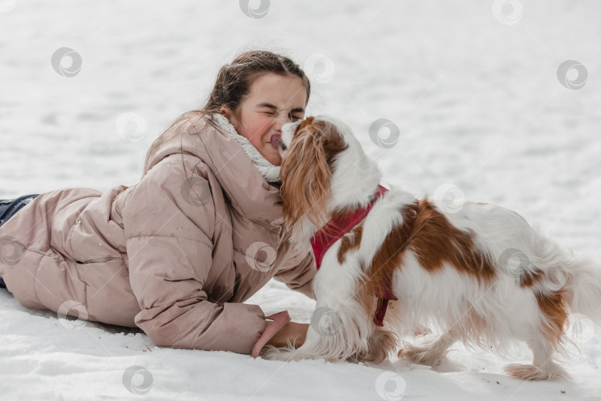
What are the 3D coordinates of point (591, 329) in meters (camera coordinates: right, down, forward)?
(1.46, 0.65, 3.28)

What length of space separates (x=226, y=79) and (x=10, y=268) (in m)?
1.35

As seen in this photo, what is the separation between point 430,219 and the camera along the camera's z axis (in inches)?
105

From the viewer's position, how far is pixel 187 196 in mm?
2771

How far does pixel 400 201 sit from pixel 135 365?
1.23 meters

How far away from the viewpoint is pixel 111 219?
2.99 metres

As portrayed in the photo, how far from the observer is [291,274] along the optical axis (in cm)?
355

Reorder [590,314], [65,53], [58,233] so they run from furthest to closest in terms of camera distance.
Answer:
1. [65,53]
2. [58,233]
3. [590,314]

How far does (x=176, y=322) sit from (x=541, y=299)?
146 centimetres

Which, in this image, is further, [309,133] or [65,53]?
[65,53]

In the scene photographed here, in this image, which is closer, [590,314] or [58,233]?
[590,314]

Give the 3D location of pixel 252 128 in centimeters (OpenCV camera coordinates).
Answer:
(-22, -33, 305)

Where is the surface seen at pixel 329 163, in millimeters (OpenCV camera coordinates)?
(120, -154, 2751)

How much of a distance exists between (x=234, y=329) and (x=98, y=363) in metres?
0.57

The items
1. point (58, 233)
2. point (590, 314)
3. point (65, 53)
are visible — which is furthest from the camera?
point (65, 53)

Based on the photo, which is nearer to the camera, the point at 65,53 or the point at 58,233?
the point at 58,233

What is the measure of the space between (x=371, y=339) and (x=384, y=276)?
0.37m

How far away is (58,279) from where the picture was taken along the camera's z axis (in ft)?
9.80

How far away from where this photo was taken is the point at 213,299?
304 centimetres

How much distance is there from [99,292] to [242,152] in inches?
35.2

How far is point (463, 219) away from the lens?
8.79 feet

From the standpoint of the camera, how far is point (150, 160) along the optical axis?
9.81 ft

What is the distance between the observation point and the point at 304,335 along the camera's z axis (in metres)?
2.88
